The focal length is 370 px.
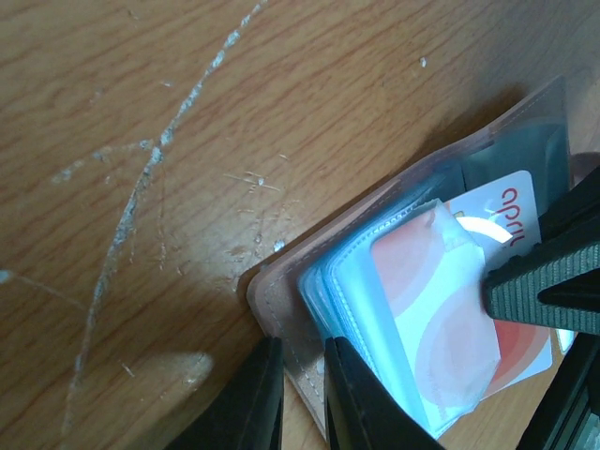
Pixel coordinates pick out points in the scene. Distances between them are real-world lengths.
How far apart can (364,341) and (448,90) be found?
8.7cm

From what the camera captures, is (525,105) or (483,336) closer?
(483,336)

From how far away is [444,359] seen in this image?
116 millimetres

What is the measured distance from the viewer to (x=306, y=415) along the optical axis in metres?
0.109

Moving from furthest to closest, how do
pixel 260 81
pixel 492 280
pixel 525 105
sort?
pixel 525 105 > pixel 492 280 > pixel 260 81

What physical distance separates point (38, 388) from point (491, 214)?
122 millimetres

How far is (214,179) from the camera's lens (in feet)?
0.265

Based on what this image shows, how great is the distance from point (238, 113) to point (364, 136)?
39 mm

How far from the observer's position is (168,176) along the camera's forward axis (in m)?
0.075

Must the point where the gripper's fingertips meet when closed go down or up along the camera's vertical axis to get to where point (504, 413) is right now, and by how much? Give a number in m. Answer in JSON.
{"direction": "down", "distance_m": 0.065}

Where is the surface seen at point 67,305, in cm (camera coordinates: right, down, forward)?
(-4.3, 1.5, 6.8)

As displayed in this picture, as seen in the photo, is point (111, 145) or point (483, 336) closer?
point (111, 145)

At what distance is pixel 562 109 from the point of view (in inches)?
6.63

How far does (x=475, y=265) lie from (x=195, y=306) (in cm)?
8.6

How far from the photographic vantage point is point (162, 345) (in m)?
0.080

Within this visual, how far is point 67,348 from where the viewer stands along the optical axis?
0.069 m

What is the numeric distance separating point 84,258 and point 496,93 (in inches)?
5.84

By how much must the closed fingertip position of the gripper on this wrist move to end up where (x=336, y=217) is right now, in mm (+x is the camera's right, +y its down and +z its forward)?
(10, -37, 8)

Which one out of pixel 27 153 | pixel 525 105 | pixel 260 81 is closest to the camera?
pixel 27 153

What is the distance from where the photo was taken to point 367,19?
0.098 meters

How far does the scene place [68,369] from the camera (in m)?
0.070

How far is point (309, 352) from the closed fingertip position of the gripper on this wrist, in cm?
0.6

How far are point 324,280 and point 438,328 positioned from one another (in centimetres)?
4.6

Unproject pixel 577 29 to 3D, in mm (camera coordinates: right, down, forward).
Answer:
(132, -92, 171)

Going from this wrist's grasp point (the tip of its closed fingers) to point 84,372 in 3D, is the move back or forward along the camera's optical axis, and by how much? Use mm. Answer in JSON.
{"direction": "back", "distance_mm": 23}

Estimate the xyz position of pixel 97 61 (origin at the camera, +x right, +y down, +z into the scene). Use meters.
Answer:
(-0.036, -0.029, 0.065)

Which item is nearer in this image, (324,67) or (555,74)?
(324,67)
